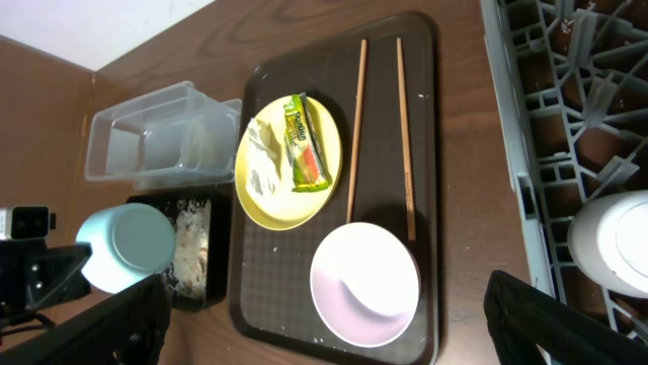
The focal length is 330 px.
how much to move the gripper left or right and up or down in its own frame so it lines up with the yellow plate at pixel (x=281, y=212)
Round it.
Left 6 cm, down 16 cm
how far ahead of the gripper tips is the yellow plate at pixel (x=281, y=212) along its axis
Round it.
32 cm
